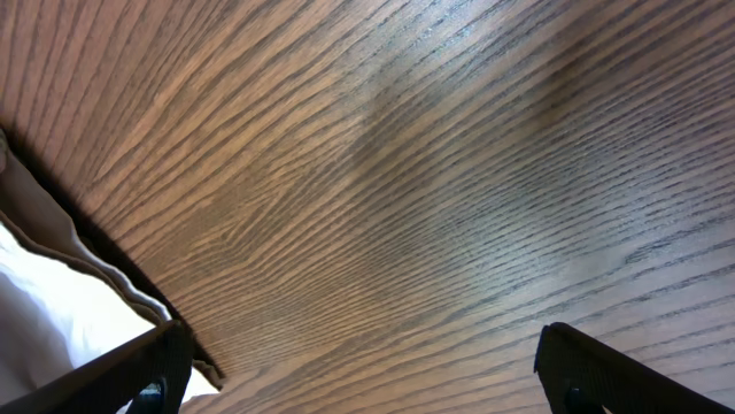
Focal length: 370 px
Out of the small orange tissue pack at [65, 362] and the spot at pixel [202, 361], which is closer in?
No small orange tissue pack visible.
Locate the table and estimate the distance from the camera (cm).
[379, 380], 22 cm
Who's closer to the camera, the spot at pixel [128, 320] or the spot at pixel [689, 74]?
spot at pixel [689, 74]
